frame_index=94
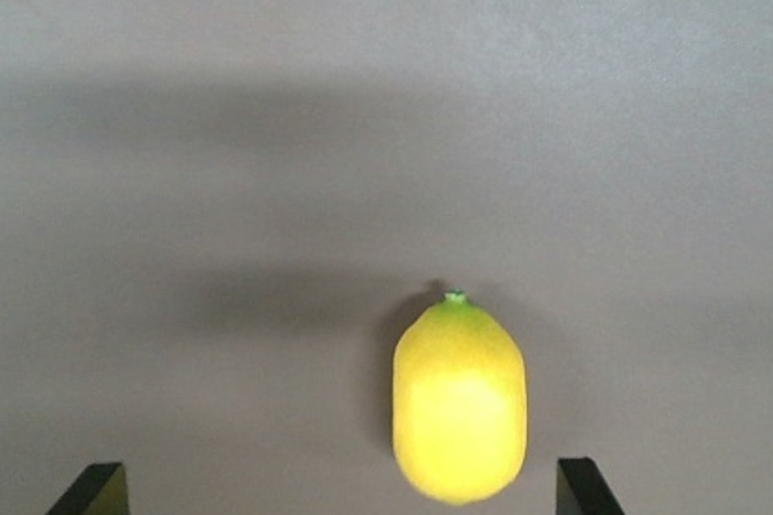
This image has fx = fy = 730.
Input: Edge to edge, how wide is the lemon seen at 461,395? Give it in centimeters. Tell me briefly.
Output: Roughly 5.4cm.
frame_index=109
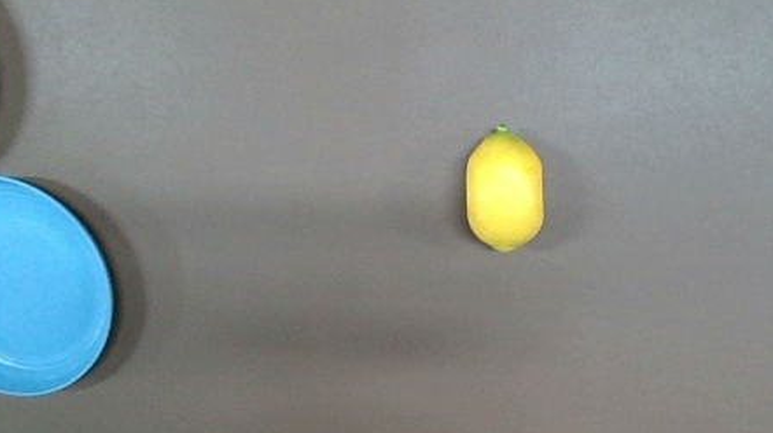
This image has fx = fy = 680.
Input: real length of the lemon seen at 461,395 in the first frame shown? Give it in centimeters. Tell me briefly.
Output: About 8.8cm.
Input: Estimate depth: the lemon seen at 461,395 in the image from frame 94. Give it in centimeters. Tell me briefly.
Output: The camera is 28.0cm from the lemon seen at 461,395 in the image from frame 94.
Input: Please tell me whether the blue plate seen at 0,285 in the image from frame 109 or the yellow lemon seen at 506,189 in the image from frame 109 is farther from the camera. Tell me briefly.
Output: The blue plate lies farther out.
